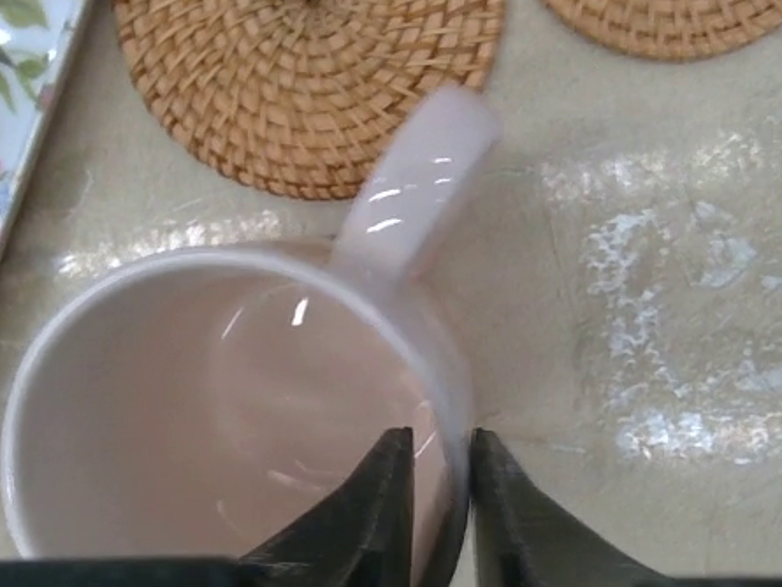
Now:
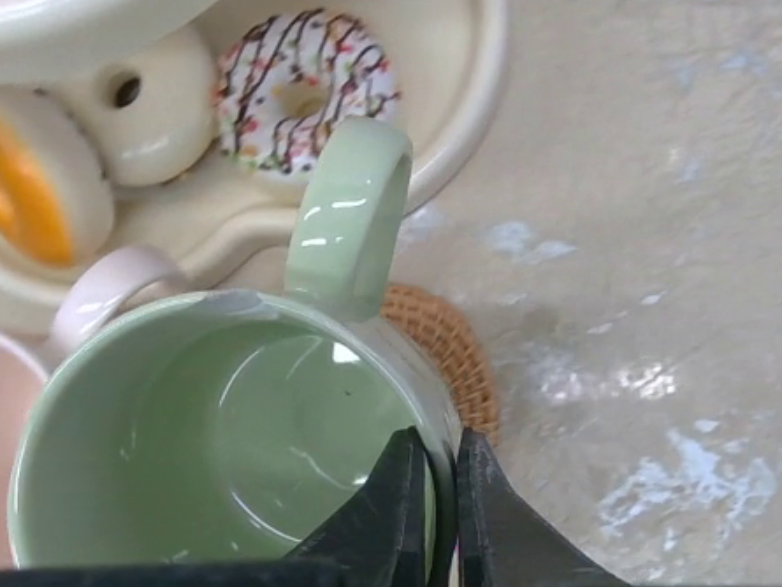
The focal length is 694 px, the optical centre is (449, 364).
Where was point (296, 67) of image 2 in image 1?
out of view
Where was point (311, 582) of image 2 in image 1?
on the gripper
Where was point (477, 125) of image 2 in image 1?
out of view
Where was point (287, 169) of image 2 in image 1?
out of view
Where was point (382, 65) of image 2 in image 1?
out of view
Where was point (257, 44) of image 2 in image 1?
out of view
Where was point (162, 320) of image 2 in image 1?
moved
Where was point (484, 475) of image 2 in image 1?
on the gripper
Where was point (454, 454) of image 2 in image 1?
on the gripper
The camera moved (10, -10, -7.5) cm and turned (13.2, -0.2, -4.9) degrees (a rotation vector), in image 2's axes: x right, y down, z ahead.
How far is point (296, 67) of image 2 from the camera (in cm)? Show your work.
In image 1: out of view, so can't triangulate
Depth ≈ 24.6 cm
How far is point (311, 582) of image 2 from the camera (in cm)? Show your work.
In image 1: it moves with the camera, so can't triangulate
Depth ≈ 3.5 cm
